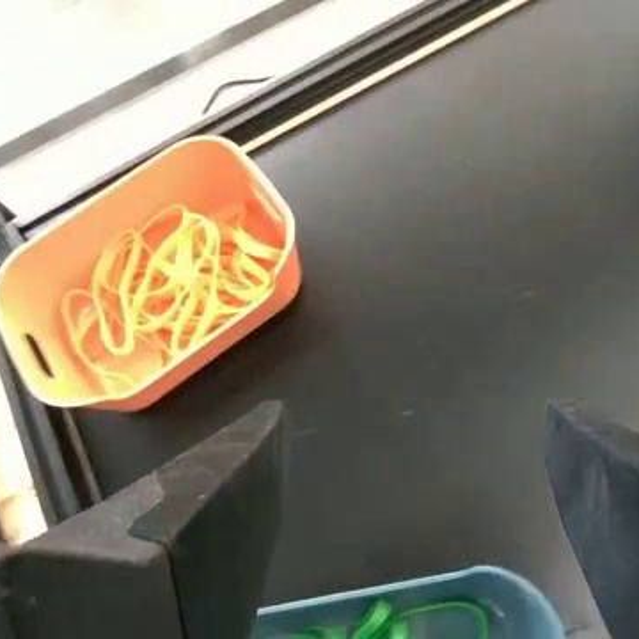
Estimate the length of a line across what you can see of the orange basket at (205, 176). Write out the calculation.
Physical size ≈ 11.3 cm
Edges: (92, 199), (203, 364)
Apparent size = √((203 - 92)² + (364 - 199)²) = 199 px
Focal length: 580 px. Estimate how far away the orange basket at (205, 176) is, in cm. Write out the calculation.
Distance from the camera = focal length · physical size / apparent size = 580 · 11.3 / 199 = 32.9 cm
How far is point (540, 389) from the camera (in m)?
0.31
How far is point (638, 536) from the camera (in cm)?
7.6
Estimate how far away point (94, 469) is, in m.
0.33
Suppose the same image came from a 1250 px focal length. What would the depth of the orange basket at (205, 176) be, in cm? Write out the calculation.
Distance from the camera = focal length · physical size / apparent size = 1250 · 11.3 / 199 = 71.0 cm
